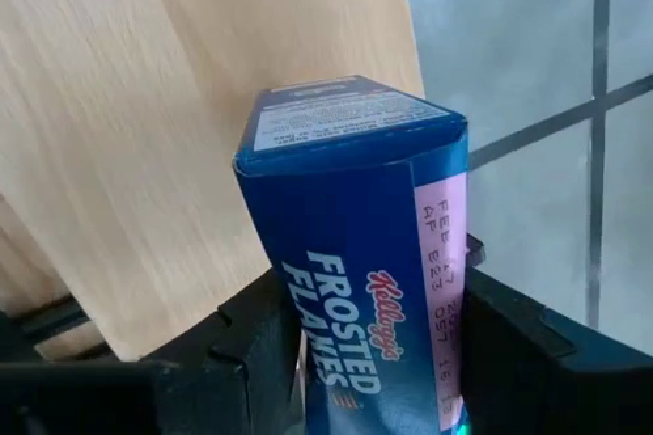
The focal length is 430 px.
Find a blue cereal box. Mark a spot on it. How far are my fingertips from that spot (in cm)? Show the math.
Where the fingertips would meet: at (375, 272), depth ≈ 10.9 cm
Blue cereal box: at (350, 159), depth ≈ 6.6 cm
Forward = object depth - fingertip depth = 6.6 - 10.9 = -4.3 cm
Right of the fingertips ≈ -0.8 cm
Down from the fingertips ≈ -2.5 cm
Straight-line distance = √(forward² + right² + down²) = √((-4.3)² + (-0.8)² + (-2.5)²) = 5.0 cm
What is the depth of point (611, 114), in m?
1.749
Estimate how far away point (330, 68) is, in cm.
20.1
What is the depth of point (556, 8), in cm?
145.8
